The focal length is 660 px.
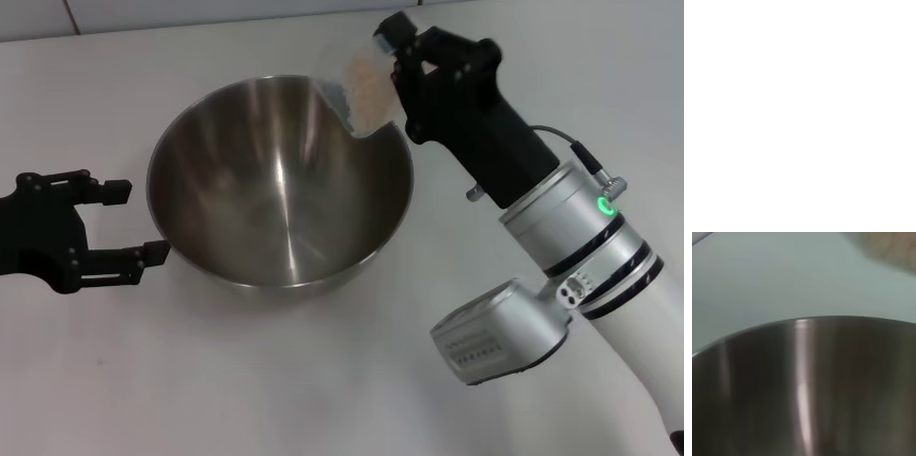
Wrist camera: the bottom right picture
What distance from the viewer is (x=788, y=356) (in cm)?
40.0

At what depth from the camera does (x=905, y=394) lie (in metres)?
0.408

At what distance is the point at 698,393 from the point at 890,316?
266mm

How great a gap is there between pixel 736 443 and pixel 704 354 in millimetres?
60

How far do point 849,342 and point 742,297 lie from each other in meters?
0.212

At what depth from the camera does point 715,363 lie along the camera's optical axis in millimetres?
363

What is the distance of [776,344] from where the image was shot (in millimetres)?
393

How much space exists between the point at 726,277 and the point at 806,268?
0.081 meters

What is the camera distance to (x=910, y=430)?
409 mm

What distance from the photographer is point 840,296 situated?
1.995 feet

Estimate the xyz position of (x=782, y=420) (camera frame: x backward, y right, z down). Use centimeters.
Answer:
(-40.3, -1.3, 4.7)

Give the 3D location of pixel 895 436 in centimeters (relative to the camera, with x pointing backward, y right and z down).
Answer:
(-41.2, 5.6, 5.7)

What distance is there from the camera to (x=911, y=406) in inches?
16.05

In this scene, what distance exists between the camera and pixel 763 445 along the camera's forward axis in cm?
39.6

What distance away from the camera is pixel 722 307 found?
0.582 meters

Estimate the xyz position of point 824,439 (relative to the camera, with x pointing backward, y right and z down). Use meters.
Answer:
(-0.414, 0.013, 0.060)

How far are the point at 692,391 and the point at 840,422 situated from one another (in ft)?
0.355

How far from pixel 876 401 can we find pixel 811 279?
24.5 centimetres
